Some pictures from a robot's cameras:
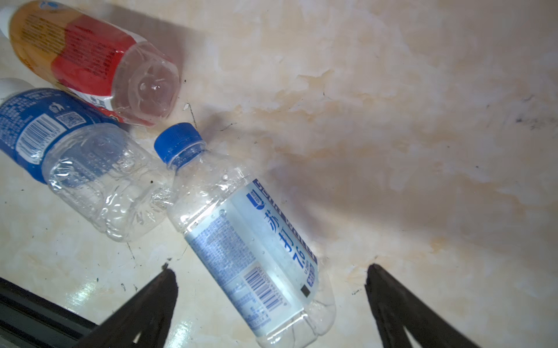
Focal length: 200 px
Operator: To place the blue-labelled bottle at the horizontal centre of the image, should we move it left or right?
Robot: Right
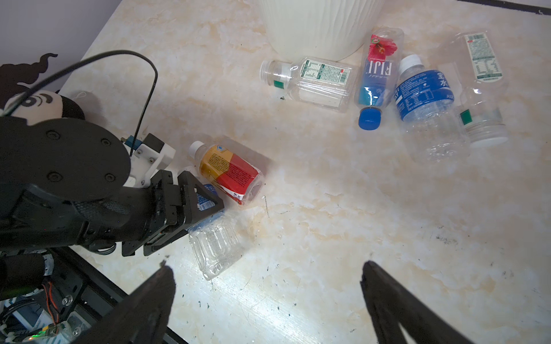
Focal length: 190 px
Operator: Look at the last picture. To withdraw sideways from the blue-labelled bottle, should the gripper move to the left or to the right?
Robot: Left
